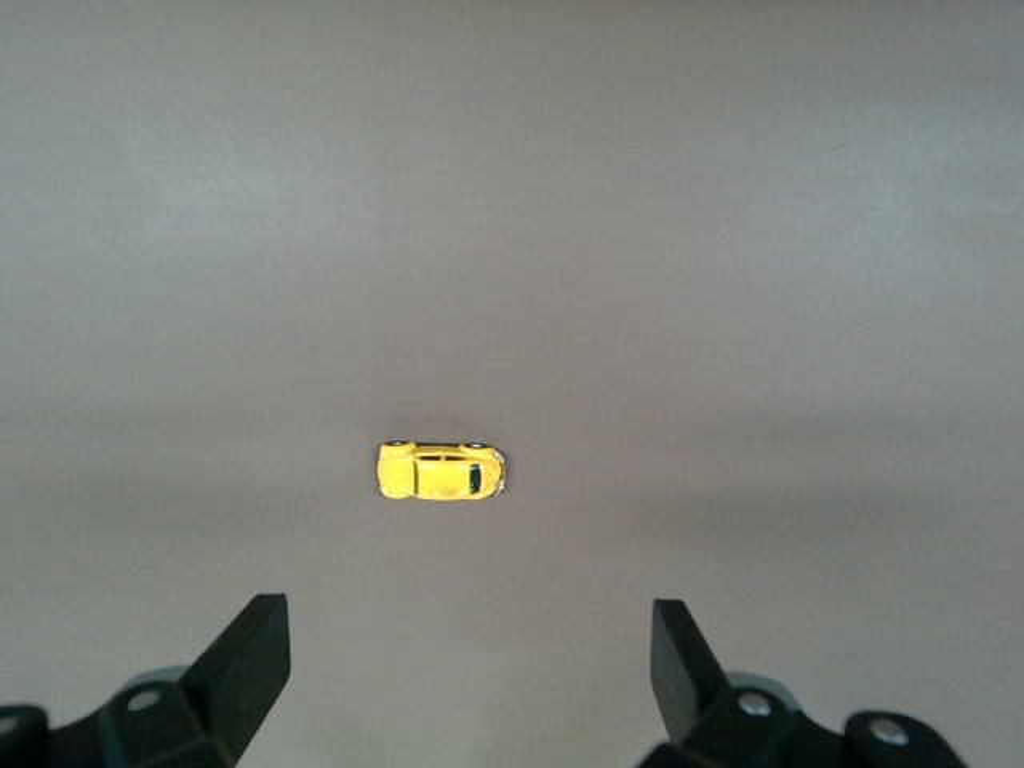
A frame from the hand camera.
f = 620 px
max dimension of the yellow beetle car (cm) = 10.6
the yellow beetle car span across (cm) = 4.7
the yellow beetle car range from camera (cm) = 51.4
